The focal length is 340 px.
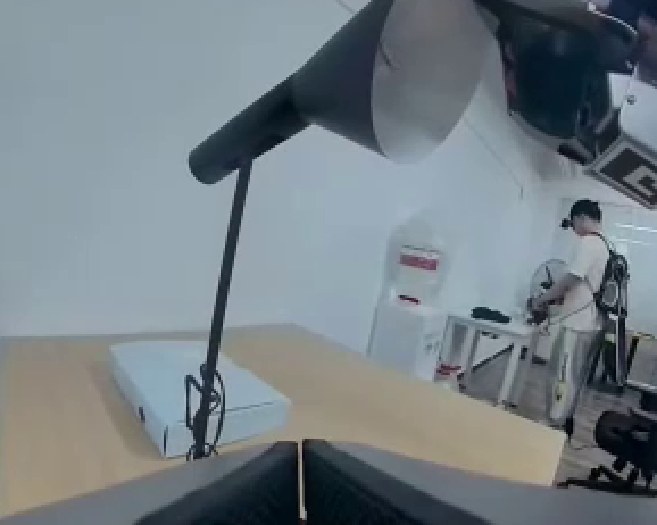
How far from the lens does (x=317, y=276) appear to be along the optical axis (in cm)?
141.3

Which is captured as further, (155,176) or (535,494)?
(155,176)

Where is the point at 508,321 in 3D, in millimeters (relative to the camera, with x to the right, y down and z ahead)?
(1266, 410, 2285)

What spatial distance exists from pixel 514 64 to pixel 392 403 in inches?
29.79

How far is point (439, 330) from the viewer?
5.860ft

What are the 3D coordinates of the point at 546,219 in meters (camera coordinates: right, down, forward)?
(2.865, -0.563, 4.156)

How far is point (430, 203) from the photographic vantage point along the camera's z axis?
2.020m

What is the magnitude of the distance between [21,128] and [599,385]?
5.273 m

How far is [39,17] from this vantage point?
555 millimetres

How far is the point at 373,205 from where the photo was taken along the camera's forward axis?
161.6 centimetres

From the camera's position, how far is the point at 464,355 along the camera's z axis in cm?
290.6

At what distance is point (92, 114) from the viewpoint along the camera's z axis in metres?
0.710

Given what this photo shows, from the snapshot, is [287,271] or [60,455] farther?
[287,271]

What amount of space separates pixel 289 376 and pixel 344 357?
26.7 cm

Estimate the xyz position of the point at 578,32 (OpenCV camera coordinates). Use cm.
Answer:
(15.5, -13.8, 16.4)

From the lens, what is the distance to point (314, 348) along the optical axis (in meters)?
1.086

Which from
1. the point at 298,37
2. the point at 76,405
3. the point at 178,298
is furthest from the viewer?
the point at 298,37

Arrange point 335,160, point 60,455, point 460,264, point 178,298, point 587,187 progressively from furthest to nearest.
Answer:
point 587,187, point 460,264, point 335,160, point 178,298, point 60,455

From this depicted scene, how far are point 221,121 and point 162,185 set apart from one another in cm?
27.6

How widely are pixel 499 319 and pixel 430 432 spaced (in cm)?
190.5

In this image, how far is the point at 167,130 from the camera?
2.837 ft

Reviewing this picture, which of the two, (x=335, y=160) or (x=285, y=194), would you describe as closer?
(x=285, y=194)

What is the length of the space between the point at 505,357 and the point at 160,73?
14.904 feet
